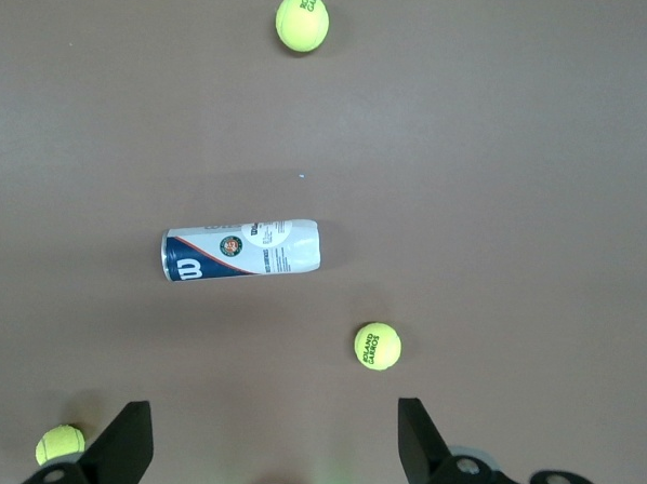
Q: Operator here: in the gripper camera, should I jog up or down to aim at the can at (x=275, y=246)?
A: up
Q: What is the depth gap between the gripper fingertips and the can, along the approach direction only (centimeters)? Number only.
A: 39.7
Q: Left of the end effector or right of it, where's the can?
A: left
